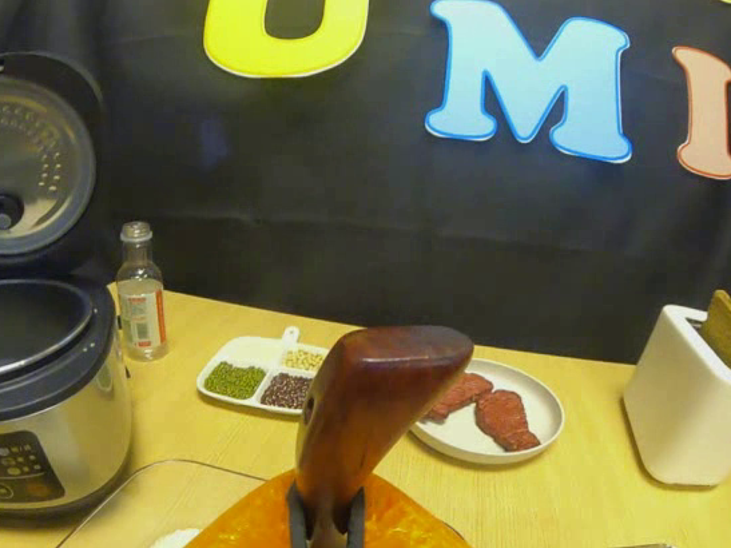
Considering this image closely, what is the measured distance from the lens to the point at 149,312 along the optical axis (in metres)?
0.462

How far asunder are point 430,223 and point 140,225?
420 millimetres

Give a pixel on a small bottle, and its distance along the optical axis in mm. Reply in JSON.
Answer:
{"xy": [139, 293], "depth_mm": 449}

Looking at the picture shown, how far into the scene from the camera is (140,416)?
14.85 inches

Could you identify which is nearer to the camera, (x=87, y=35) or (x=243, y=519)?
(x=243, y=519)

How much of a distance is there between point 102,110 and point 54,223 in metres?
0.124

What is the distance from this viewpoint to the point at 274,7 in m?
0.578

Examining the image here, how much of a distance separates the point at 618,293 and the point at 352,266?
469 mm

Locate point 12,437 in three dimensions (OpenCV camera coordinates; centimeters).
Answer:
(-19.3, 10.1, 15.9)

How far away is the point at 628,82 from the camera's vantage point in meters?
0.563

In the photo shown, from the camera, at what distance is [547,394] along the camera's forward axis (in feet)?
1.560

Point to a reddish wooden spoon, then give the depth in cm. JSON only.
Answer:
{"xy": [373, 405], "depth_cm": 8.4}

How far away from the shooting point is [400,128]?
0.624 metres

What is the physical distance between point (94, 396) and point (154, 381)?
249 mm

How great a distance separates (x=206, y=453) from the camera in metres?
0.343

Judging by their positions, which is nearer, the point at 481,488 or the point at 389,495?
the point at 389,495

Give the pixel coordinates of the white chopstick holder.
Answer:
[695, 405]

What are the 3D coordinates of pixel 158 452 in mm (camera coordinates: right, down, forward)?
(-189, 187, 330)

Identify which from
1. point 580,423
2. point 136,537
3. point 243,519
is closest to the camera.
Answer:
point 243,519

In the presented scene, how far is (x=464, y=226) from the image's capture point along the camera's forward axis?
0.654 meters

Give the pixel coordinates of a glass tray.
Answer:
[111,524]
